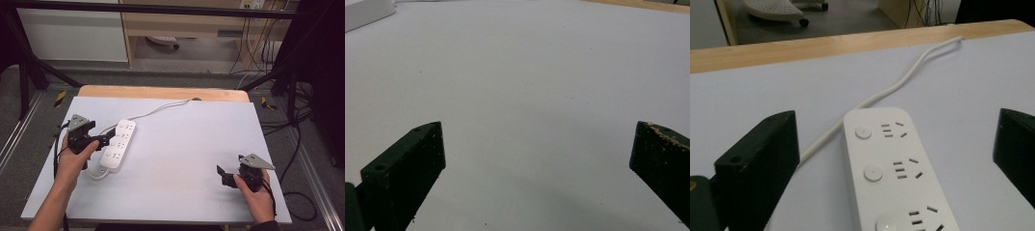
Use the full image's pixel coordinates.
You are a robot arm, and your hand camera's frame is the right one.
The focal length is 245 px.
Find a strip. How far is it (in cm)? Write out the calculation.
Position in the image: (895, 180)
Opposite edges: (853, 184), (933, 169)
Size in the image = √((933 - 853)² + (184 - 169)²) = 81 px
True size ≈ 6.6 cm
Distance from the camera = focal length × true size / size in the image = 245 × 6.6 / 81 = 20.0 cm
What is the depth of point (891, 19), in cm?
187.1
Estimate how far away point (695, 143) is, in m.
0.229
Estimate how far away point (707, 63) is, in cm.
34.9
